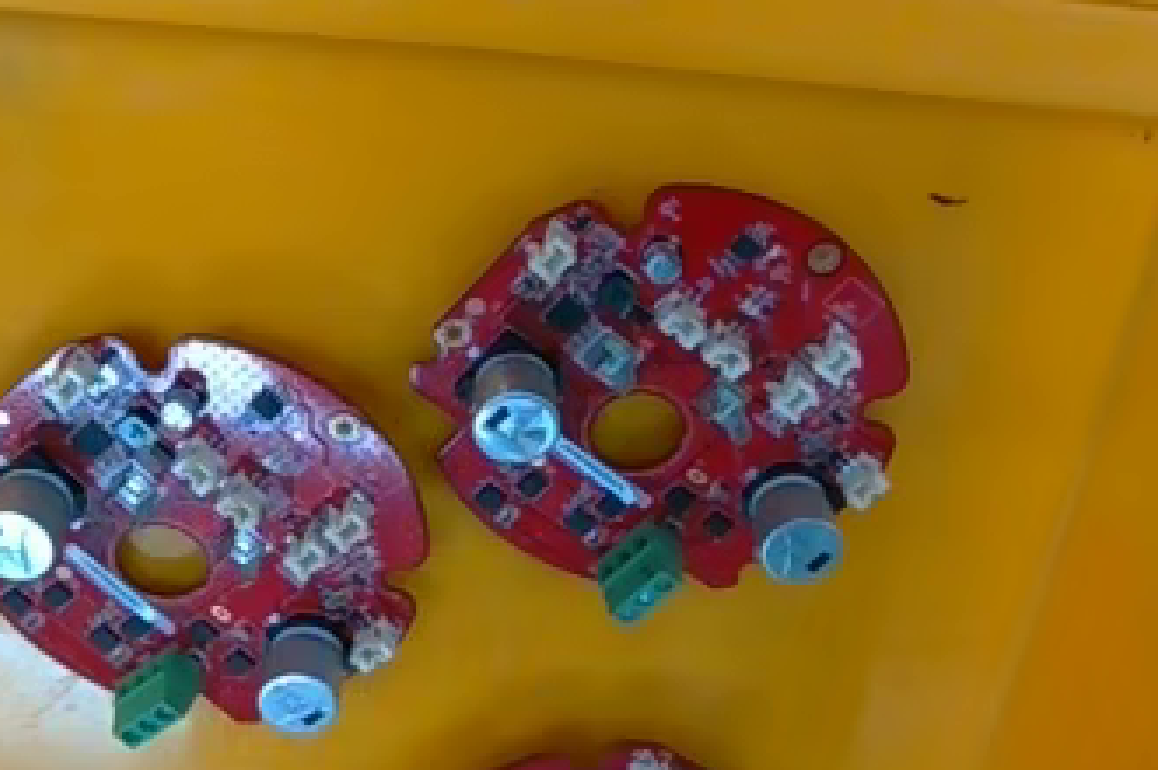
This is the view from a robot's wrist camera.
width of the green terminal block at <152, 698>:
19 mm.
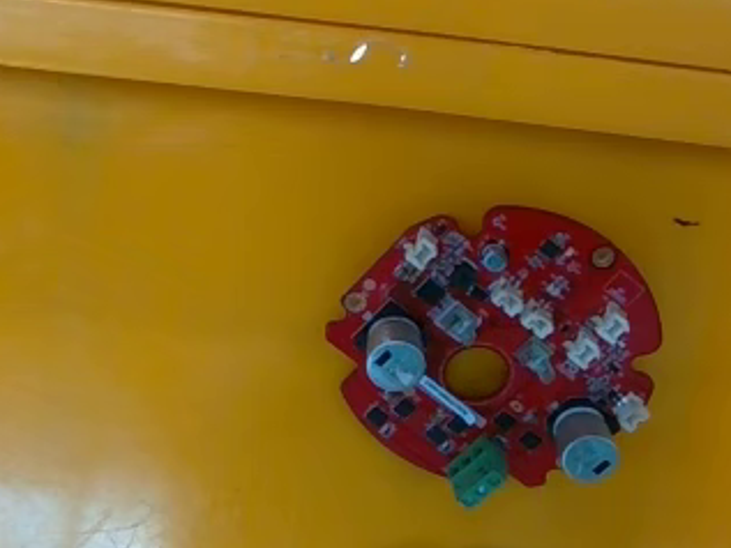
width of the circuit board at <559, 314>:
91 mm.
